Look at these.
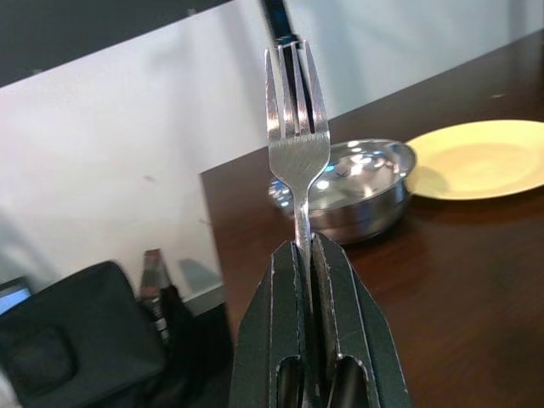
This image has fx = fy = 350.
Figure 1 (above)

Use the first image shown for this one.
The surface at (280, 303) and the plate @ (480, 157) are 44 cm apart.
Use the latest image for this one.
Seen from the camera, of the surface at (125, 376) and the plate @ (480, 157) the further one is the surface at (125, 376).
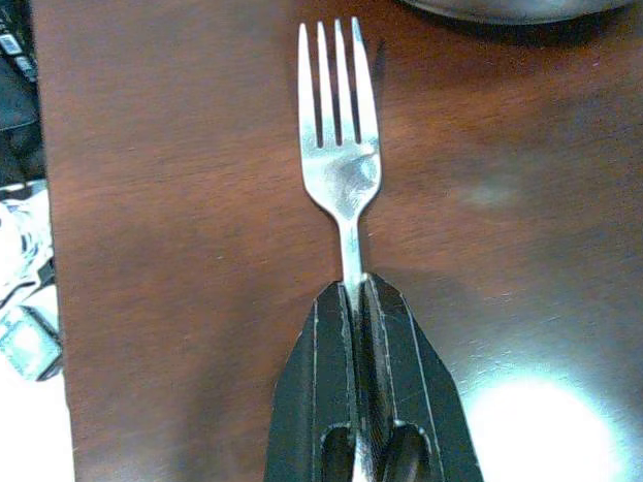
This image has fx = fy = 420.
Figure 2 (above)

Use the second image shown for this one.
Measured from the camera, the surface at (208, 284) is 11 cm away.
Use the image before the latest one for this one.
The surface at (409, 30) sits 88 cm from the camera.
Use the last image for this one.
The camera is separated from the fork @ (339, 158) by 12 cm.
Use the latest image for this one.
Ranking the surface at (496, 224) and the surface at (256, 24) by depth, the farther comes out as the surface at (256, 24).
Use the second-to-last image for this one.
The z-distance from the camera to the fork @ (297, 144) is 13 cm.
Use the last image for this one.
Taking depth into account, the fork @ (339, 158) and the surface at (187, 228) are 5 cm apart.
